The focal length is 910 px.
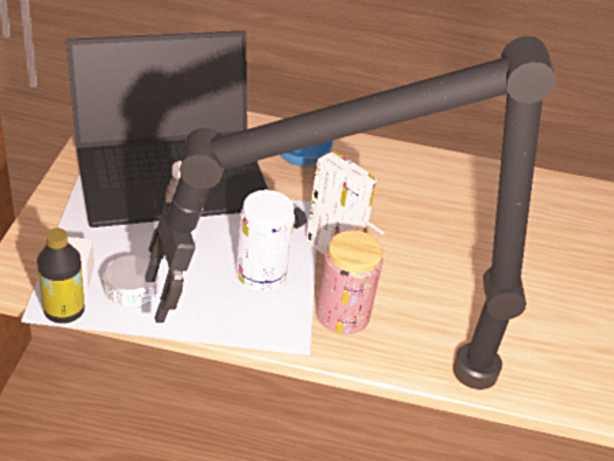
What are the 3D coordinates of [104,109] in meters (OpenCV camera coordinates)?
(-0.365, -0.218, 1.632)

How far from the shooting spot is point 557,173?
5.806 ft

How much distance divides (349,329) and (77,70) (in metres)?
0.673

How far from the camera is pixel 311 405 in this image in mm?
2361

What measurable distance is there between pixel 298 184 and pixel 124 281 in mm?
418

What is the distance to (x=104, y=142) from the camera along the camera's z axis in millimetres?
1655

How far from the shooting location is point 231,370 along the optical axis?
2420 millimetres

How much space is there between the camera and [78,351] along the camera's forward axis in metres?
2.411

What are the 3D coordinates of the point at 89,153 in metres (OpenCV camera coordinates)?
(-0.394, -0.139, 1.636)

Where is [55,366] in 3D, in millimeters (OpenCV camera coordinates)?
(-661, 357, 2364)

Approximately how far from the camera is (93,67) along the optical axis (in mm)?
1598

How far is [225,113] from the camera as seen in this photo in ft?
5.587

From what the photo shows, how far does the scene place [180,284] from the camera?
3.918 ft

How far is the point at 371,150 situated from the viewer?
1761 millimetres

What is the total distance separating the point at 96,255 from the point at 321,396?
1.080 meters

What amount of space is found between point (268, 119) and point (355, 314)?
0.585m

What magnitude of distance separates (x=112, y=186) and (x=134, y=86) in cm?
19.4

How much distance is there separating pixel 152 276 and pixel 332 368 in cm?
29.7
